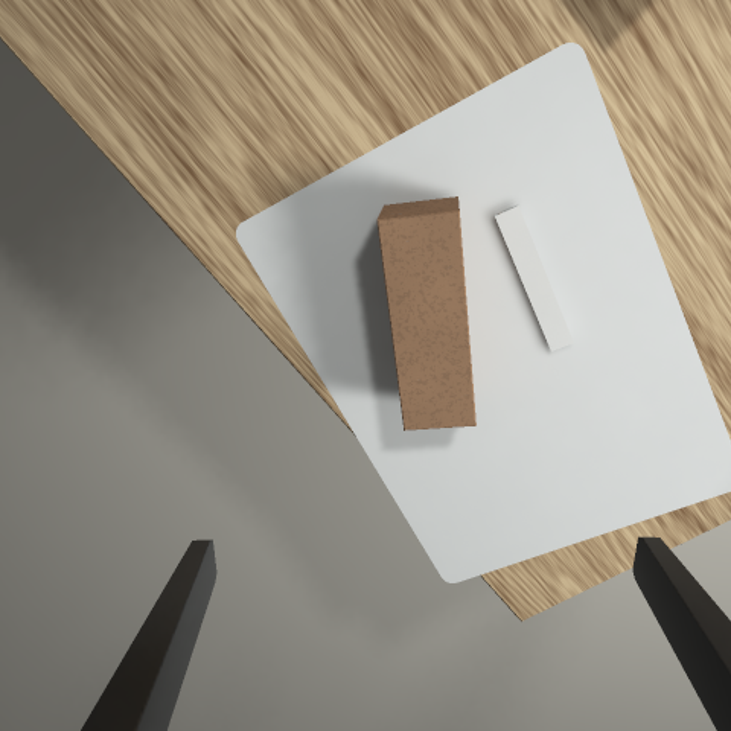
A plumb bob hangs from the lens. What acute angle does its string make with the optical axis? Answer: 25°
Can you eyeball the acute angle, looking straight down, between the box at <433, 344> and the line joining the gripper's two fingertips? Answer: 83°
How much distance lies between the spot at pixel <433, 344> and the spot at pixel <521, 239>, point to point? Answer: 0.084 metres
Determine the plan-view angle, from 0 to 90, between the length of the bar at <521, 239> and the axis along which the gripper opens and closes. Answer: 64°
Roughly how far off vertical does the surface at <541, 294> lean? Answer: 90°
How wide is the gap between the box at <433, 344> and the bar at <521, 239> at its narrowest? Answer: 0.020 metres
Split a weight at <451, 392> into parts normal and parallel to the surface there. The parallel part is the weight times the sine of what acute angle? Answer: 0°
